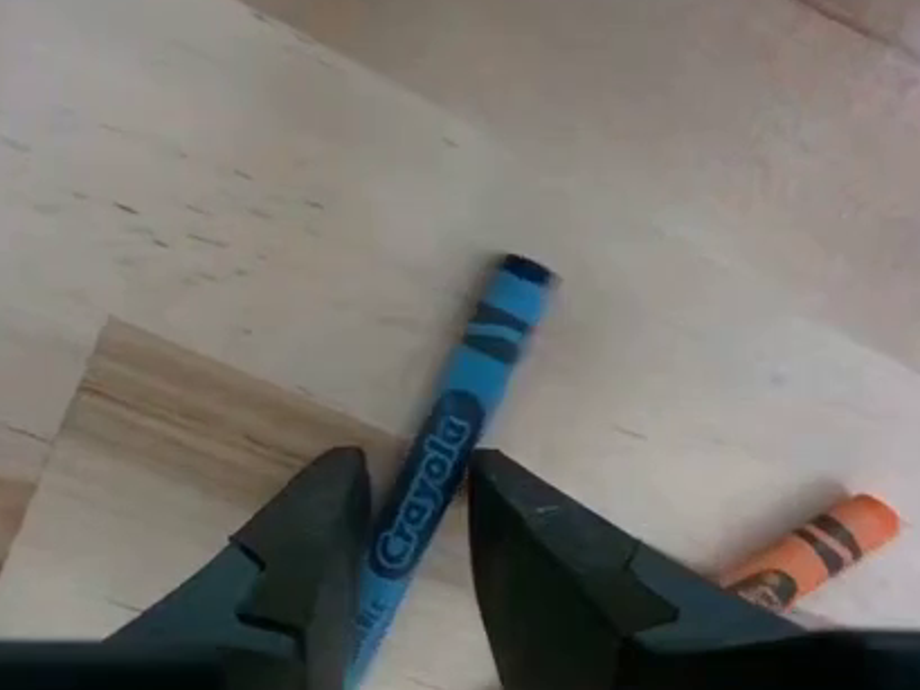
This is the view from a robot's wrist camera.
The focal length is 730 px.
Along the image's horizontal, which way should someone push the blue crayon near <507, 315> to move it toward the orange crayon near <788, 572>, right or left?
right
Should I advise someone starting from the orange crayon near <788, 572> to search to the left in the image for the blue crayon near <507, 315>?
yes
